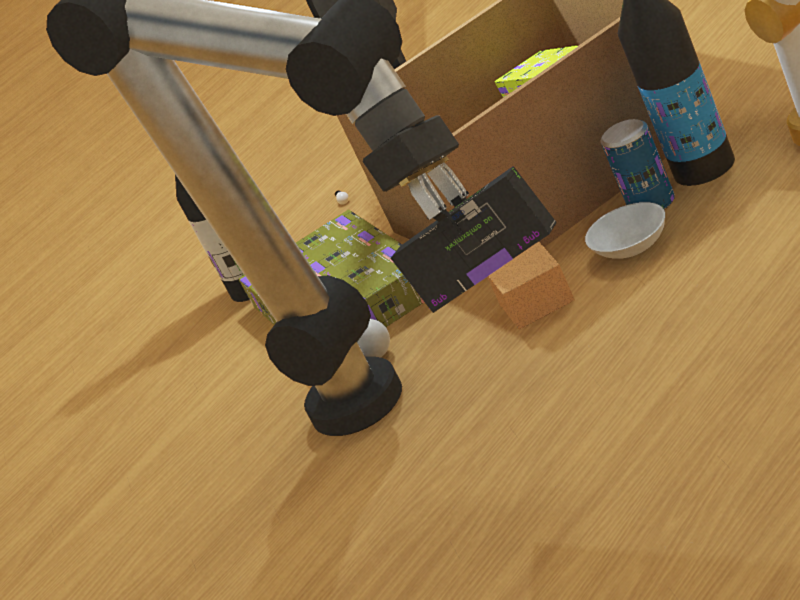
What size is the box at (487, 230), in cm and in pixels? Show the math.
Physical span ≈ 18.0 cm
Opposite edges: (411, 284), (536, 196)
Apparent span = √((536 - 411)² + (284 - 196)²) = 153 px
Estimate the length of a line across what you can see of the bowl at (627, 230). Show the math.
Physical span ≈ 10.7 cm
Opposite edges: (587, 244), (664, 219)
Apparent span = √((664 - 587)² + (244 - 219)²) = 81 px
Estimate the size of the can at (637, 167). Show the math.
Physical span ≈ 11.6 cm
Opposite edges: (619, 122), (651, 202)
Apparent span = √((651 - 619)² + (202 - 122)²) = 86 px
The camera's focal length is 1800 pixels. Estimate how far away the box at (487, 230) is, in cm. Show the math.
Depth = focal length × physical span / apparent span = 1800 × 18.0 / 153 = 211.8 cm
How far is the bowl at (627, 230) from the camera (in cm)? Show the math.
Depth = focal length × physical span / apparent span = 1800 × 10.7 / 81 = 237.8 cm
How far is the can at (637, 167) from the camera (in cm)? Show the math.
Depth = focal length × physical span / apparent span = 1800 × 11.6 / 86 = 242.8 cm
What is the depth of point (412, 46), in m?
3.316
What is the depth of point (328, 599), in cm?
203.3
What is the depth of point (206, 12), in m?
2.060
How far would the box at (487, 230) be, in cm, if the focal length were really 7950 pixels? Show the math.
Depth = focal length × physical span / apparent span = 7950 × 18.0 / 153 = 935.3 cm
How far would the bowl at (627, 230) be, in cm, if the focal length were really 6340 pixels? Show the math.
Depth = focal length × physical span / apparent span = 6340 × 10.7 / 81 = 837.5 cm
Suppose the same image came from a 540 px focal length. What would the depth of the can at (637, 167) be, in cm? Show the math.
Depth = focal length × physical span / apparent span = 540 × 11.6 / 86 = 72.8 cm
